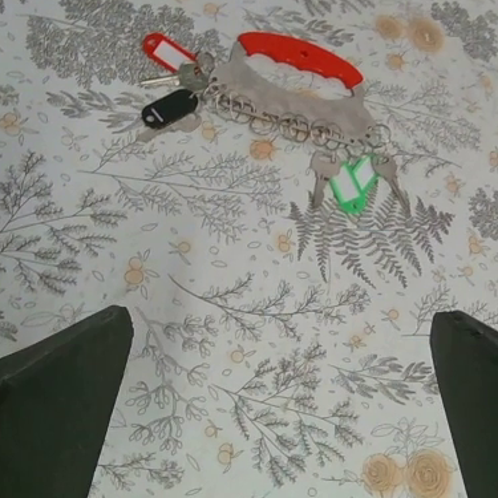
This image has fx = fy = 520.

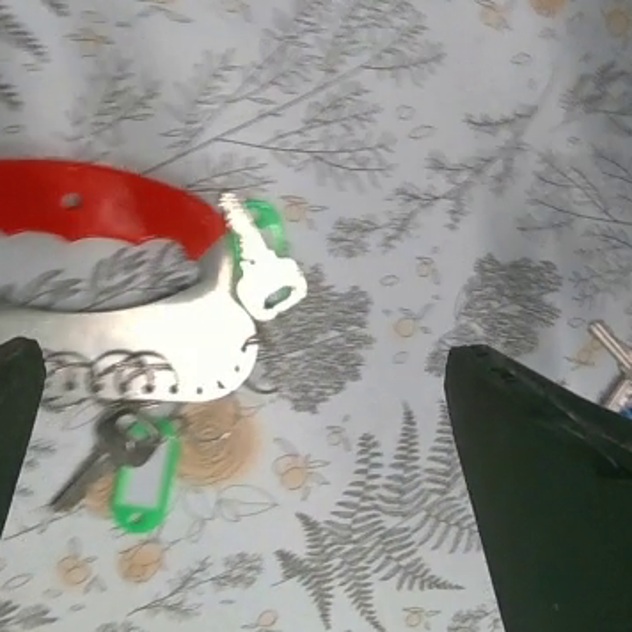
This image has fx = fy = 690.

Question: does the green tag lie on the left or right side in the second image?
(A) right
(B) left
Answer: B

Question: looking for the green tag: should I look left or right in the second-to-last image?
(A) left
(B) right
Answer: B

